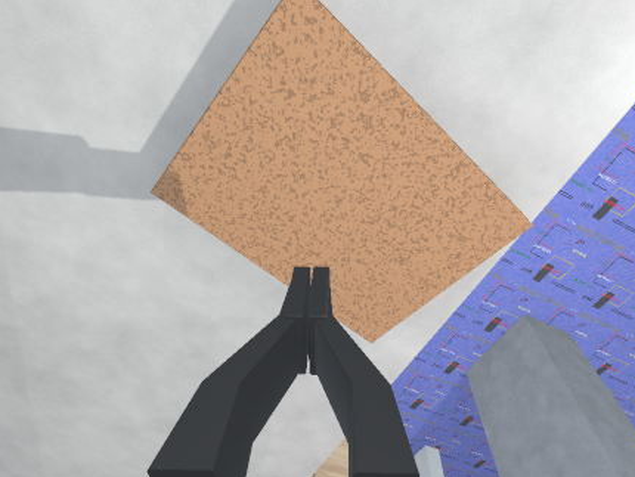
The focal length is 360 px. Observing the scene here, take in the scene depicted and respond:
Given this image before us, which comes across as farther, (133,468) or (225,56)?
(133,468)

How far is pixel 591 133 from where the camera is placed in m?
0.182

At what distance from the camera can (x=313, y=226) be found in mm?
201

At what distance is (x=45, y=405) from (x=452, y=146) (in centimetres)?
41.1

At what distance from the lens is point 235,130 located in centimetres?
17.7

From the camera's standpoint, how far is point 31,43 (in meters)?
0.186

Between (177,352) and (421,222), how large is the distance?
0.221 m

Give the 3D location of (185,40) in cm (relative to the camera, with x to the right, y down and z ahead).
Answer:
(-6.4, -9.6, 17.8)

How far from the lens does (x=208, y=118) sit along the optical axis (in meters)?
0.176

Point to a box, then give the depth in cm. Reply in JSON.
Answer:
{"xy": [335, 173], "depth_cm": 18.4}

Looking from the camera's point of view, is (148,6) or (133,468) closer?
(148,6)

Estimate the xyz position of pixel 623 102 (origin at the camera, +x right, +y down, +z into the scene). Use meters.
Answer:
(0.157, -0.070, 0.173)

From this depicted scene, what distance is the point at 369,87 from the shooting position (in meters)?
0.161

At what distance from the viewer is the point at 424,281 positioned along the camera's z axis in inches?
8.45

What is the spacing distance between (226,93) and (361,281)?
0.126 meters

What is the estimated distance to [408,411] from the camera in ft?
5.826
